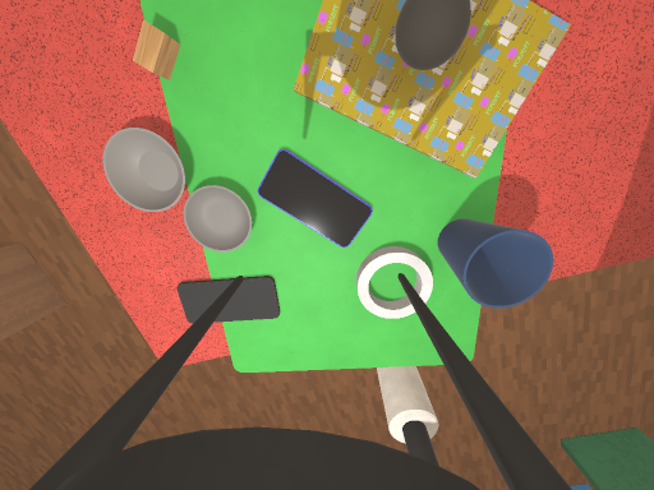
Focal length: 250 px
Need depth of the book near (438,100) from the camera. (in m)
It's about 0.288 meters away.
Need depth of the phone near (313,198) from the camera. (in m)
It's about 0.332 meters away.
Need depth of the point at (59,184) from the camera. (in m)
It's about 0.345 meters away.
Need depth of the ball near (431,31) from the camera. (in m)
It's about 0.216 meters away.
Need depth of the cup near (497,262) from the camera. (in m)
It's about 0.318 meters away.
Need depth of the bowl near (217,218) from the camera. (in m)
It's about 0.350 meters away.
